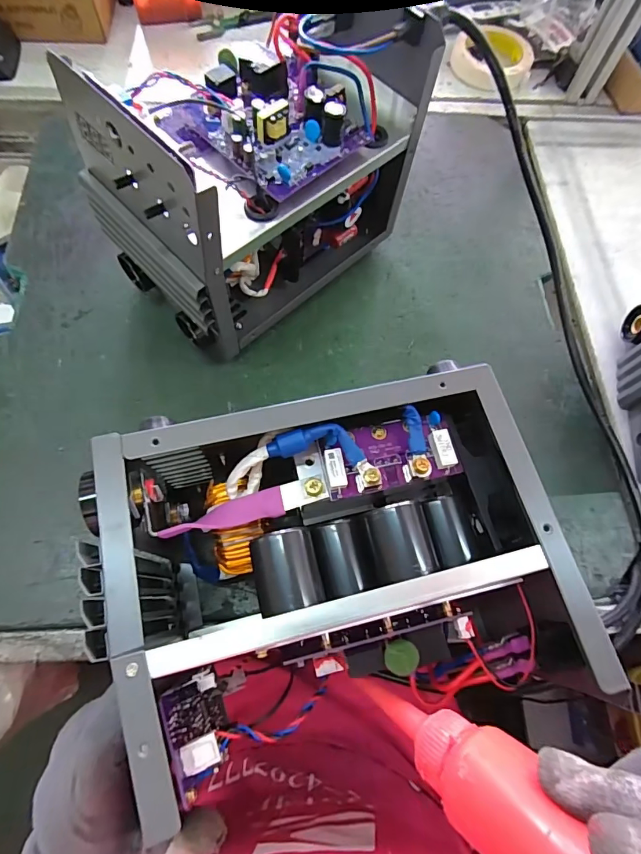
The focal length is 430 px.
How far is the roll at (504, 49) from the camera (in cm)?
59.8
